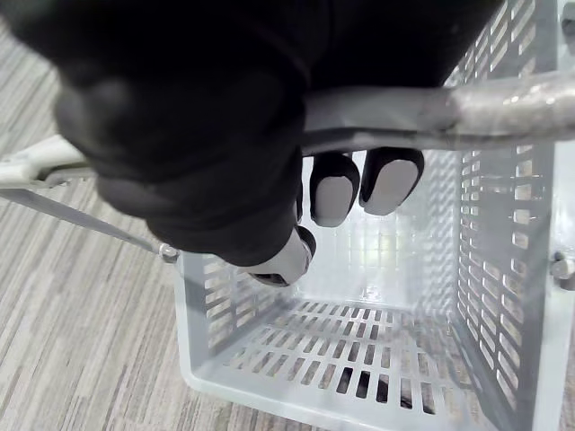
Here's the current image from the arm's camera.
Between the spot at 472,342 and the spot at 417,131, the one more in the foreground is the spot at 417,131.
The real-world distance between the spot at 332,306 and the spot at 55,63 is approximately 37.9cm.
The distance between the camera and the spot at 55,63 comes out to 4.2cm.
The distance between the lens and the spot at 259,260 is 9.0cm.
